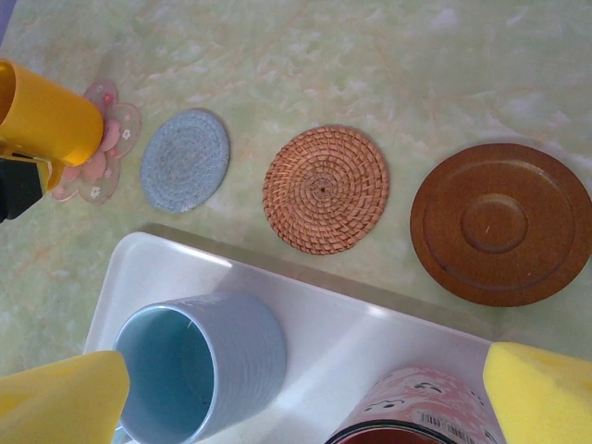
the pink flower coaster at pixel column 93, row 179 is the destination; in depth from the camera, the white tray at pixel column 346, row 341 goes farther
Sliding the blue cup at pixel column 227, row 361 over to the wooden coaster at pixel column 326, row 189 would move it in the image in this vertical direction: up.
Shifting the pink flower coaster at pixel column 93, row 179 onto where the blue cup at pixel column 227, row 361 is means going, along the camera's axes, 19.0 centimetres to the right, 13.4 centimetres down and 18.9 centimetres back.
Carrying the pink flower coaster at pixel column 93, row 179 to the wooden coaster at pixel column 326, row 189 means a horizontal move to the right in the frame.
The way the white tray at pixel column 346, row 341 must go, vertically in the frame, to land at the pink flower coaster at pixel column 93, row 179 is up.
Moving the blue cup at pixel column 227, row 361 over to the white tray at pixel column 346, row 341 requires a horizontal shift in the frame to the right.
